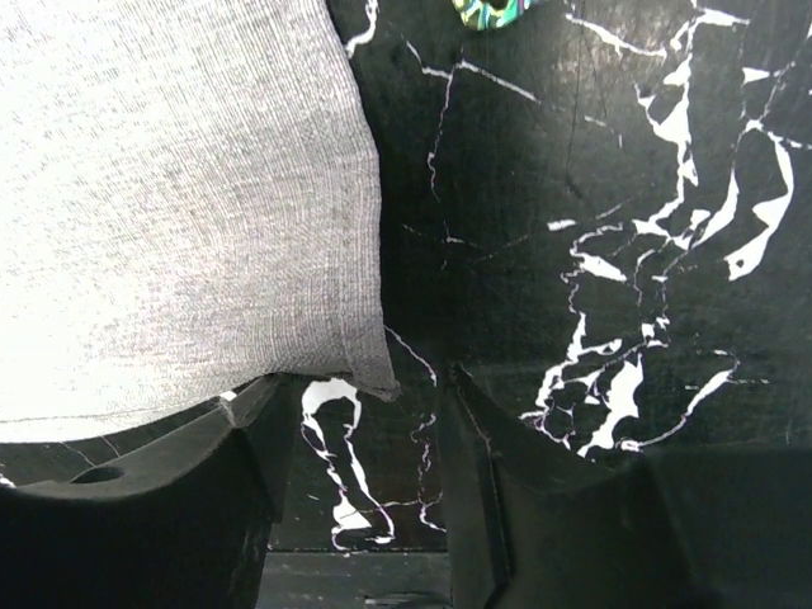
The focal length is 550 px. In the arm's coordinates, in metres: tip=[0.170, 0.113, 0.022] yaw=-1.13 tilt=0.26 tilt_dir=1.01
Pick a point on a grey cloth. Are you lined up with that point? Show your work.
Grey cloth: pixel (117, 193)
Going straight down, the gripper lands at: (370, 347)
Error right in the picture ≈ -0.063 m
Error up in the picture ≈ 0.045 m
Picture right, in the arm's axes = (cos(yaw), sin(yaw)) = (cos(-1.13), sin(-1.13)) = (0.427, -0.904)
Picture up, in the arm's axes = (-sin(yaw), cos(yaw)) = (0.904, 0.427)
Move = error right × picture right + error up × picture up = -0.063 × (0.427, -0.904) + 0.045 × (0.904, 0.427) = (0.014, 0.076) m
Target = tip + move = (0.170, 0.113) + (0.014, 0.076) = (0.184, 0.189) m
Length of the move = √(0.014² + 0.076²) = 0.077 m
Lined up (within 0.02 m)? 0.077 ≥ 0.02, so no
